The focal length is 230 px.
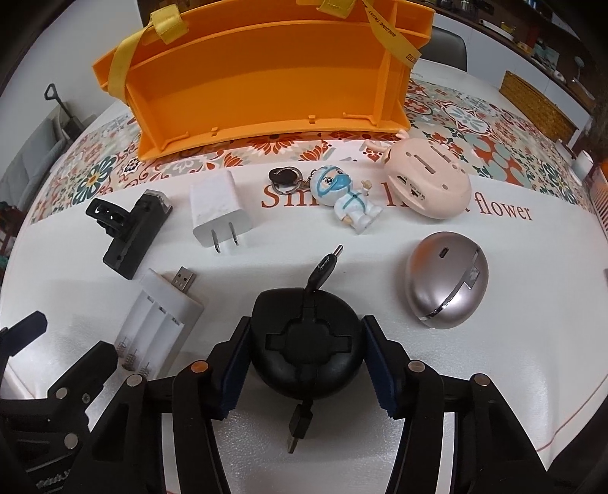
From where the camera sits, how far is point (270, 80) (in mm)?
151

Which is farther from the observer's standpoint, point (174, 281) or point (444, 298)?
point (174, 281)

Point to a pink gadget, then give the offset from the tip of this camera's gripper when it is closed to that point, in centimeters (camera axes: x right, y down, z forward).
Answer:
(428, 182), offset (7.6, -8.7, 0.0)

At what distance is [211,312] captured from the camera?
0.131 m

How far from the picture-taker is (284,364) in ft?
0.301

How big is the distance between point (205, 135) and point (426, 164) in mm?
197

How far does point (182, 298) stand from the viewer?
4.68 inches

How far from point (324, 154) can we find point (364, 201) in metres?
0.075

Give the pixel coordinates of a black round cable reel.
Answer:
[306,344]

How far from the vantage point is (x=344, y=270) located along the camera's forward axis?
0.463ft

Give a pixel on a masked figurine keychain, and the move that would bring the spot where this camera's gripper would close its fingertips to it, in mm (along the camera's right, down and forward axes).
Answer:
(348, 200), offset (24, -76, 14)

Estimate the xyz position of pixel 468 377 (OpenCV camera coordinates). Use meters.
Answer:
(0.099, 0.071, 0.106)

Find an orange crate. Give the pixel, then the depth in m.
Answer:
[266, 82], 0.153 m

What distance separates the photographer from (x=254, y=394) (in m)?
0.110

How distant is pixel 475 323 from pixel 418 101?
31.2 cm

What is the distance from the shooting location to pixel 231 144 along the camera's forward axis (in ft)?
0.674

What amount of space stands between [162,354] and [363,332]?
0.375ft

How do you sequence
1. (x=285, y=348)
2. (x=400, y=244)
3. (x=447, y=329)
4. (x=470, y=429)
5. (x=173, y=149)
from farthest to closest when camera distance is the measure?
(x=173, y=149) > (x=400, y=244) > (x=447, y=329) > (x=285, y=348) > (x=470, y=429)

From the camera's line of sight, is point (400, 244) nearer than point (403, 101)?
Yes

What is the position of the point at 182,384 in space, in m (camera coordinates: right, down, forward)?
(-0.041, 0.040, 0.061)

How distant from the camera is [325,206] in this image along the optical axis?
0.164 metres
